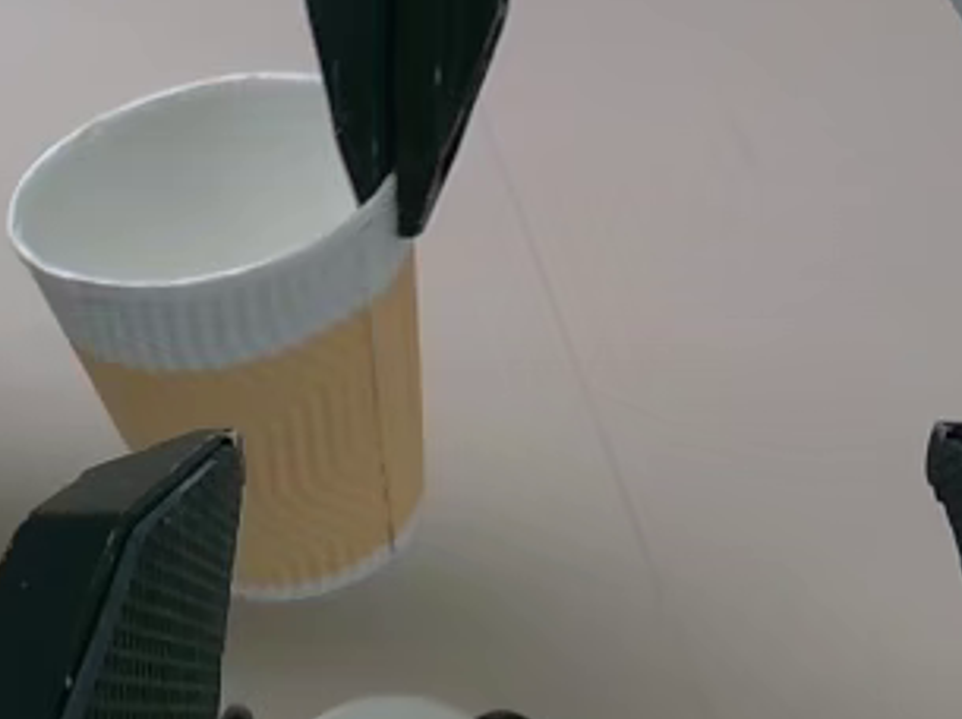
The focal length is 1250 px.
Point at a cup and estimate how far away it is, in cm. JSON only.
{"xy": [301, 339], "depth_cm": 20.9}
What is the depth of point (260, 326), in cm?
20.4
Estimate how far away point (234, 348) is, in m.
0.21
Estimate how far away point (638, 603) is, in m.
0.45
